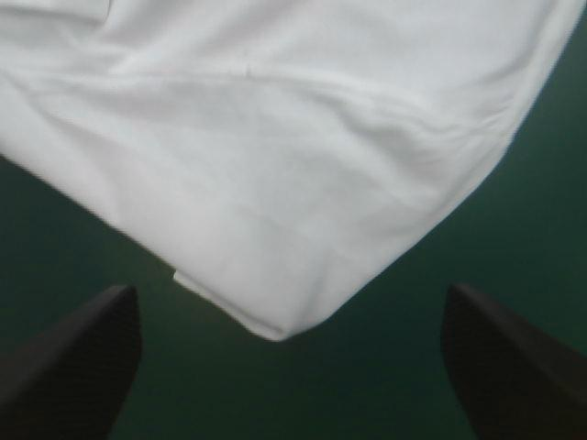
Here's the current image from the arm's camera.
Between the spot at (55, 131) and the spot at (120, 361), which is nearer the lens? The spot at (120, 361)
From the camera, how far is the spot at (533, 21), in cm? Around 18.2 centimetres
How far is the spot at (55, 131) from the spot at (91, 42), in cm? Around 4.5 centimetres
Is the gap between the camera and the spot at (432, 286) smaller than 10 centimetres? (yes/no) No
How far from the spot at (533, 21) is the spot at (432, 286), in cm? Around 11.9 centimetres
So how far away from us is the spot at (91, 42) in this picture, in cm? Around 20.3 centimetres
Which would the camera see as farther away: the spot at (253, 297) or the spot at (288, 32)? The spot at (253, 297)
